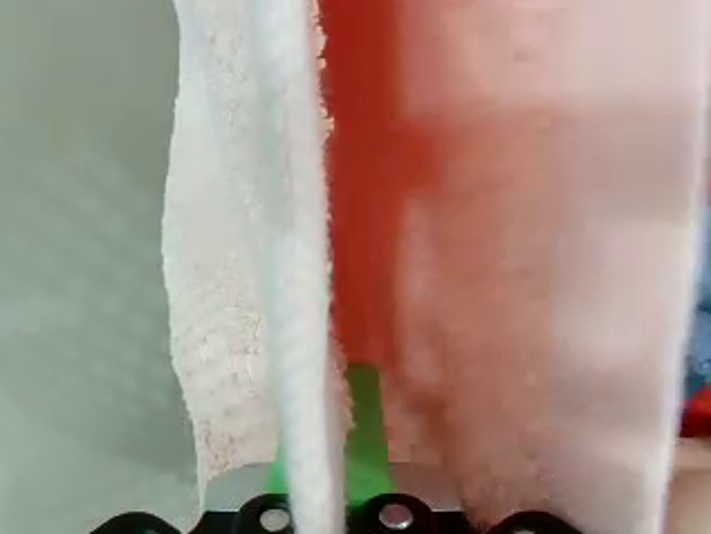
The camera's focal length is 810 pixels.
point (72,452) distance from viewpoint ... 0.53 metres
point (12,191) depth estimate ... 0.46 metres
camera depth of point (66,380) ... 0.51 metres
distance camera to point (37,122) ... 0.46 metres
